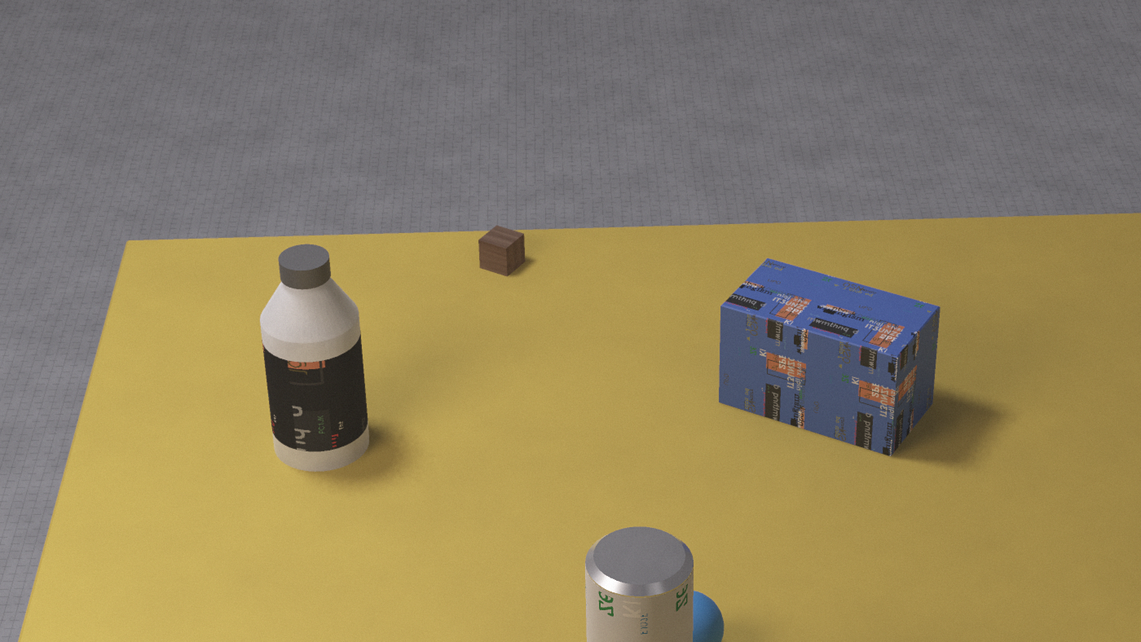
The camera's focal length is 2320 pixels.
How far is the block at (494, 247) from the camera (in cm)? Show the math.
Real size ≈ 3.4 cm
Endpoints: (478, 243), (524, 257)
Apparent size = √((524 - 478)² + (257 - 243)²) = 48 px
Distance from the camera = focal length · real size / apparent size = 2320 · 3.4 / 48 = 164.3 cm
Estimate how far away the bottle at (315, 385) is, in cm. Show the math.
Real size ≈ 14.3 cm
Endpoints: (302, 244), (324, 470)
Apparent size = √((324 - 302)² + (470 - 244)²) = 227 px
Distance from the camera = focal length · real size / apparent size = 2320 · 14.3 / 227 = 146.1 cm
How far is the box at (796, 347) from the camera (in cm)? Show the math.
Real size ≈ 13.8 cm
Endpoints: (720, 326), (933, 386)
Apparent size = √((933 - 720)² + (386 - 326)²) = 221 px
Distance from the camera = focal length · real size / apparent size = 2320 · 13.8 / 221 = 144.9 cm
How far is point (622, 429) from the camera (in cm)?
145.1
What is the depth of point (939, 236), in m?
1.638
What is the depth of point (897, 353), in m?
1.384
